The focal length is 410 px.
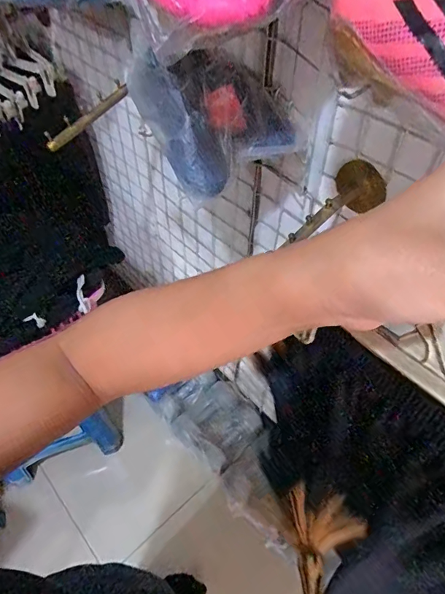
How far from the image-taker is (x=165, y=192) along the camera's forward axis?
0.978 metres

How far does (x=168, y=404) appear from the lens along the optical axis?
1.329m

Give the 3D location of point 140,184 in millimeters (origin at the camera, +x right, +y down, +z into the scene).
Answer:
(-213, -291, 1058)

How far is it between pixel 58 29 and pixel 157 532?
130.1 cm

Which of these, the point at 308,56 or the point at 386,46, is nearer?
the point at 386,46

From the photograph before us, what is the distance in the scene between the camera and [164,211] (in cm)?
104.0

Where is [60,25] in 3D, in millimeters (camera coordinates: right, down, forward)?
(-350, -586, 879)

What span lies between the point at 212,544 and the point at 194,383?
46.2 centimetres

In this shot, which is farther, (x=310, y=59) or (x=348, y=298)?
(x=310, y=59)

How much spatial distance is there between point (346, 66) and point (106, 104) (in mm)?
491

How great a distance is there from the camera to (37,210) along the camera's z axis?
1179mm

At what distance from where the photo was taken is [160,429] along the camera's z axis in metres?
1.319

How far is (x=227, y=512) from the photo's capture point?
3.747 ft

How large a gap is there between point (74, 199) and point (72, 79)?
1.212 ft

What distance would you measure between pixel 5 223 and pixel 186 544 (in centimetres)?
103.5

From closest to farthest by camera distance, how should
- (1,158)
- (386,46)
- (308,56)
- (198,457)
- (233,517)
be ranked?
(386,46), (308,56), (1,158), (233,517), (198,457)

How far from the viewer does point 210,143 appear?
491 mm

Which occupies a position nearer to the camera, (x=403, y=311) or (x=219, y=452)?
(x=403, y=311)

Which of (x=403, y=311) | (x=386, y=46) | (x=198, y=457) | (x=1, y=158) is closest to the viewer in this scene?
(x=403, y=311)

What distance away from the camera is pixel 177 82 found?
1.528ft

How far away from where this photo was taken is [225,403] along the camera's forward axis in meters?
1.297

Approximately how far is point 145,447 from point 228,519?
0.354 m

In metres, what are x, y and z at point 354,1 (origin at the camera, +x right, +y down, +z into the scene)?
(0.084, -0.188, 0.258)
